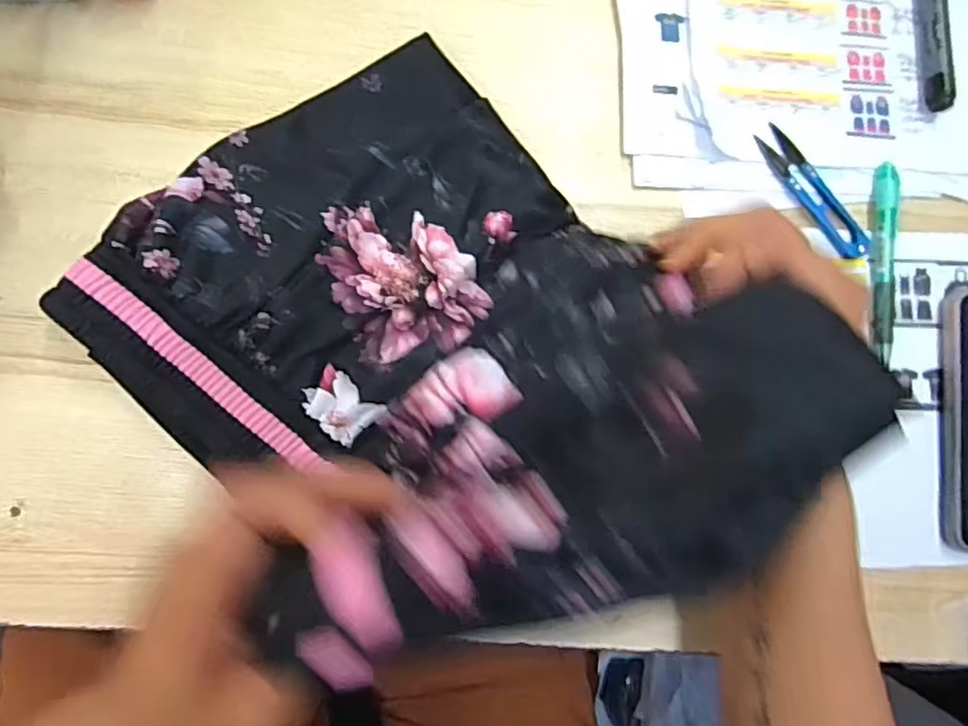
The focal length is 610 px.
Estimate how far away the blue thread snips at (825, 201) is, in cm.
39.8
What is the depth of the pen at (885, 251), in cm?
39.8
